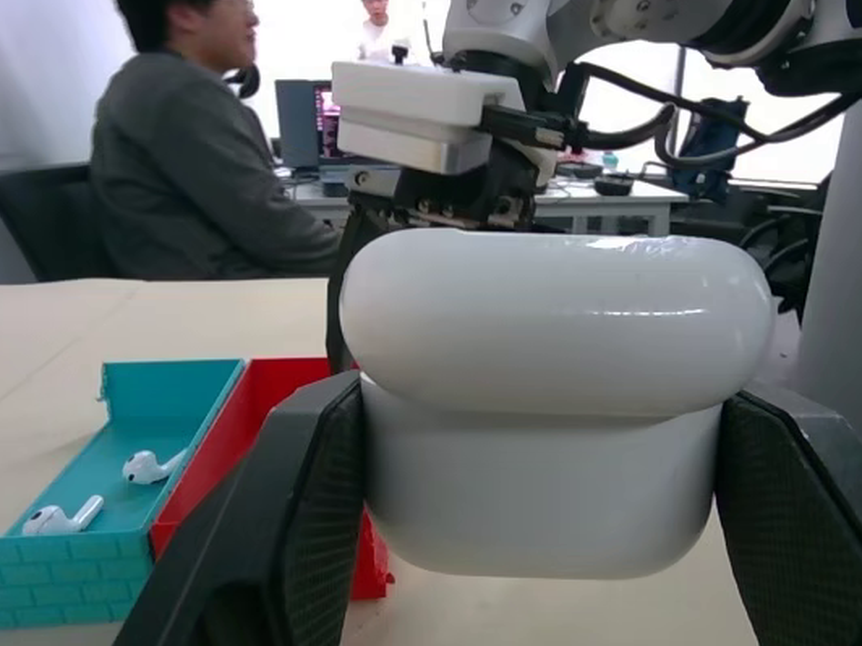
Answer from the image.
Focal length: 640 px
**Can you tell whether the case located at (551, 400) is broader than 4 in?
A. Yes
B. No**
B

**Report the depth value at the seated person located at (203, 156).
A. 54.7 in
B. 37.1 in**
B

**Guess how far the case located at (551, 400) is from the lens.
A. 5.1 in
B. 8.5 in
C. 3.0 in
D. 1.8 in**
C

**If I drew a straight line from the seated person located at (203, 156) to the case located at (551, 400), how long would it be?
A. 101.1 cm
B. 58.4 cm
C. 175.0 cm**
A

